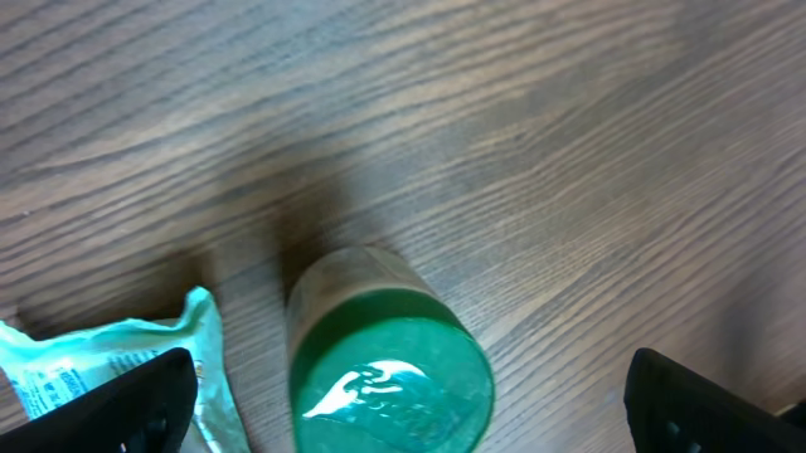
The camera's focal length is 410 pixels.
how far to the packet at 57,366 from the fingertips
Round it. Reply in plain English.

Distance is 5in.

